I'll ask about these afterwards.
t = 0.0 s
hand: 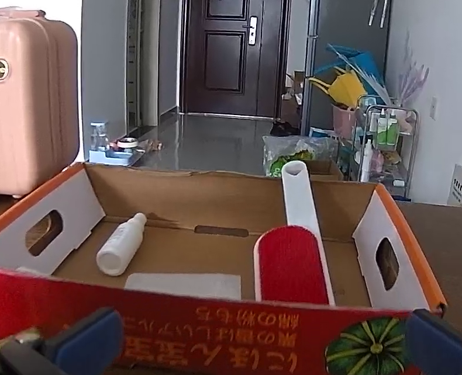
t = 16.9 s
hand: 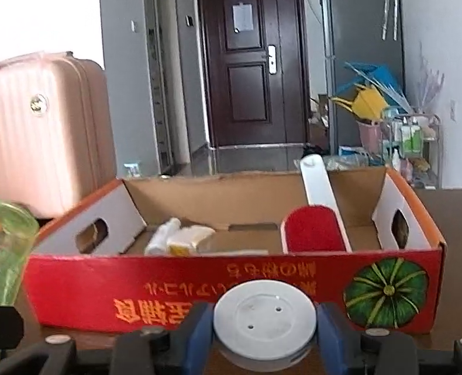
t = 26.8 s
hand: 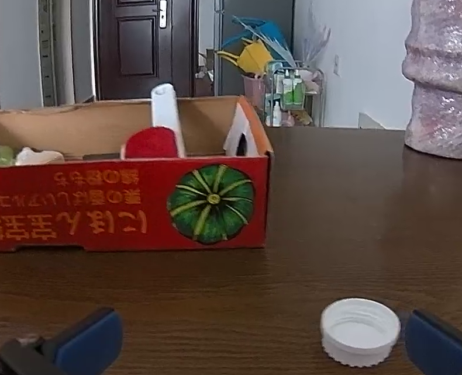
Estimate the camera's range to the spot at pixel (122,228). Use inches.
11.7 inches
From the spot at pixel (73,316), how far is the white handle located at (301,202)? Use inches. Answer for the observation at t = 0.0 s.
8.7 inches
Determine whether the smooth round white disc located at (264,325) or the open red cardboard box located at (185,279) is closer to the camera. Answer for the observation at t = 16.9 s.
the smooth round white disc
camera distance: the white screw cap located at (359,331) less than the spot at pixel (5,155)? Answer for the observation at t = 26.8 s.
yes
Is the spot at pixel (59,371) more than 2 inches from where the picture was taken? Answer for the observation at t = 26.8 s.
yes
